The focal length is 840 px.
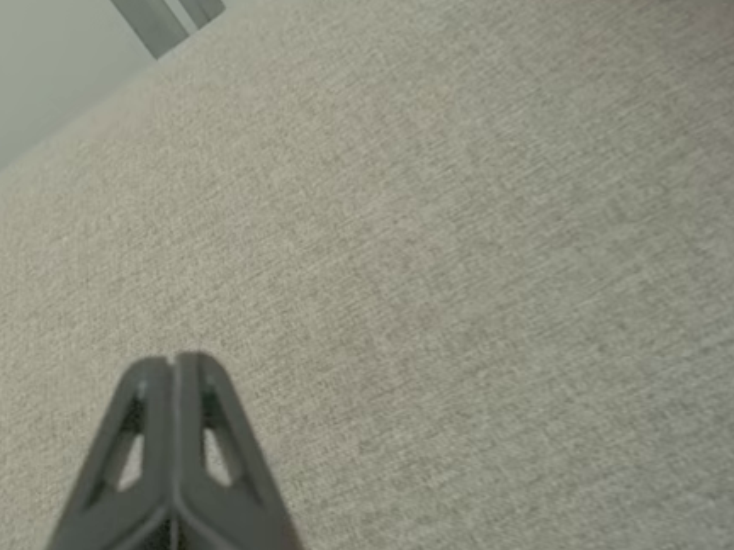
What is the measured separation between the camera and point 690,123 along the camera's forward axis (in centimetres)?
22.5

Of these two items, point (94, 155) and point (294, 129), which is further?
point (94, 155)

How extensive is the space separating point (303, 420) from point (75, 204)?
0.179 meters

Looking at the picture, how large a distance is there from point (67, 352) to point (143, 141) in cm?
11.7

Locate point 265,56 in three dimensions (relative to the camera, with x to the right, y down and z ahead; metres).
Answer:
(-0.042, -0.090, 0.347)

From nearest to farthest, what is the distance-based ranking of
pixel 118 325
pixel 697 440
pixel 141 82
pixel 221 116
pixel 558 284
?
1. pixel 697 440
2. pixel 558 284
3. pixel 118 325
4. pixel 221 116
5. pixel 141 82

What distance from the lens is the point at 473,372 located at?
202 millimetres

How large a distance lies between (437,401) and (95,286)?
0.143 m

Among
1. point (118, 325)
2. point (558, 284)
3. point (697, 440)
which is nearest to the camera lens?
point (697, 440)

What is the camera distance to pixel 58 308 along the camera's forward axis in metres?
0.289

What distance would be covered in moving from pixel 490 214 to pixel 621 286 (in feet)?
0.135

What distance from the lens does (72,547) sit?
0.070 metres

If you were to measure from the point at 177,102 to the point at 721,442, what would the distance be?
26.0 cm

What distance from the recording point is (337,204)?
25.9 cm

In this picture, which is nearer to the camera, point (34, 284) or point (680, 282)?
point (680, 282)

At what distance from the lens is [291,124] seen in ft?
0.982

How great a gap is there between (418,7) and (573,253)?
138 mm

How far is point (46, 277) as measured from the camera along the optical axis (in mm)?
308

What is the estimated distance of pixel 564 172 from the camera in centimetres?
23.1

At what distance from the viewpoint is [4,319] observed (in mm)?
301

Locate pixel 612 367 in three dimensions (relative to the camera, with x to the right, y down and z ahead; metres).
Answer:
(0.049, 0.019, 0.191)

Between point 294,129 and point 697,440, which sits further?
point 294,129

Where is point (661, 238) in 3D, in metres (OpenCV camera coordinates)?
(0.062, -0.008, 0.206)
